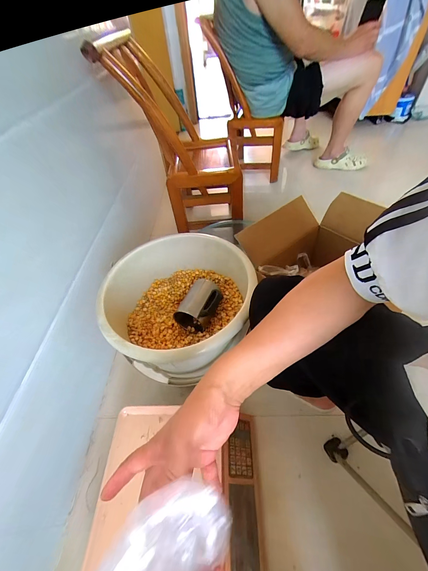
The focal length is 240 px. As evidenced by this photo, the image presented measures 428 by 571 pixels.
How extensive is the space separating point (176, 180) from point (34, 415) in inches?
32.31

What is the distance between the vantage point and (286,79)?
1.059 metres

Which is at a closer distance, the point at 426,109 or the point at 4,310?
the point at 4,310

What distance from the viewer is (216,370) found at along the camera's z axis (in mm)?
273

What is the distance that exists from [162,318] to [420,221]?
540 millimetres

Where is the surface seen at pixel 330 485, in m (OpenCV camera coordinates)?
(0.256, 0.440, 0.537)

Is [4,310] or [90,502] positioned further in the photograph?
[4,310]

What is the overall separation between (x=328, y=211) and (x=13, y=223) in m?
1.401

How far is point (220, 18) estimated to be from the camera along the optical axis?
910 millimetres

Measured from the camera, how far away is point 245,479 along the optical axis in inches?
20.33

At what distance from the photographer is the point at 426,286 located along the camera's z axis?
22.1cm

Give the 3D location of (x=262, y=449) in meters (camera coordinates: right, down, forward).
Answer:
(0.117, 0.397, 0.591)

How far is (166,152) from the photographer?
0.877 meters

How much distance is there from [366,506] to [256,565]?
0.822 feet

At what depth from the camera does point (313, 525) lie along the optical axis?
51.2 cm

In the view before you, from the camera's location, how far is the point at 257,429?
24.09 inches

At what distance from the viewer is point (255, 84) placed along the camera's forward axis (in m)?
1.064

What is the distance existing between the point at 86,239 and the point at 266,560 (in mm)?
1447

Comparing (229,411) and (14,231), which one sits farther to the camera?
(14,231)

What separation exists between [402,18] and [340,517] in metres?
2.281

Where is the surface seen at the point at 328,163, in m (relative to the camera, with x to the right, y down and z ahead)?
(0.638, -0.675, 1.353)

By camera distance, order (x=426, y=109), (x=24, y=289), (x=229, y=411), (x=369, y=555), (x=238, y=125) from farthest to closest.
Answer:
(x=426, y=109)
(x=24, y=289)
(x=238, y=125)
(x=369, y=555)
(x=229, y=411)

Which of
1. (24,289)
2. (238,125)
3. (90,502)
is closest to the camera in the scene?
(90,502)
